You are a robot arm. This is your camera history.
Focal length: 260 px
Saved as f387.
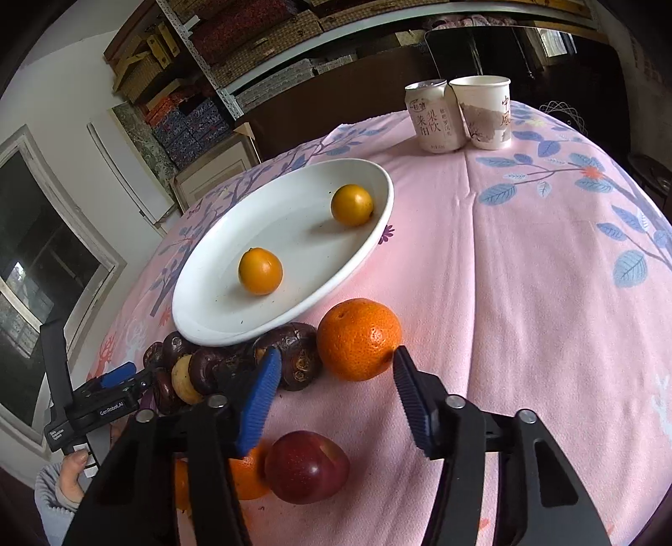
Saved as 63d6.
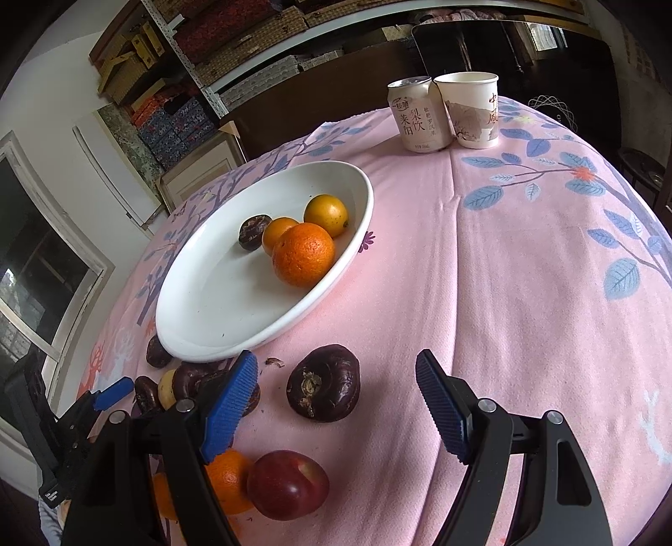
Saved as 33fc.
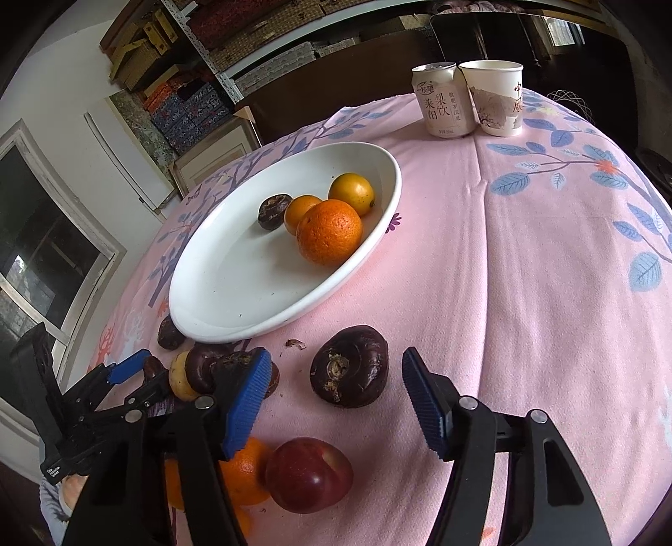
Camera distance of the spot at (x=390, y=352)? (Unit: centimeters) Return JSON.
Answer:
{"result_cm": 14.1}
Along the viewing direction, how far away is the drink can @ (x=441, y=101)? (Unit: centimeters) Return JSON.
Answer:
{"result_cm": 21.0}
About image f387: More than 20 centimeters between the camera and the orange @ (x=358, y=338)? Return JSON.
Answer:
{"result": false}
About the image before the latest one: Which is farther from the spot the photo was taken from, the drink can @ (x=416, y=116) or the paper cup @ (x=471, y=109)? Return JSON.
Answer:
{"result": "drink can"}
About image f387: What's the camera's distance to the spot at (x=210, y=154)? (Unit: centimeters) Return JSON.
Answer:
{"result_cm": 108.7}
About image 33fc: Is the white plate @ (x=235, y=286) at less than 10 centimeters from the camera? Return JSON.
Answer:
{"result": false}
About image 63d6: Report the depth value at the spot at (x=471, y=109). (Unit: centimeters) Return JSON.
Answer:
{"result_cm": 19.3}
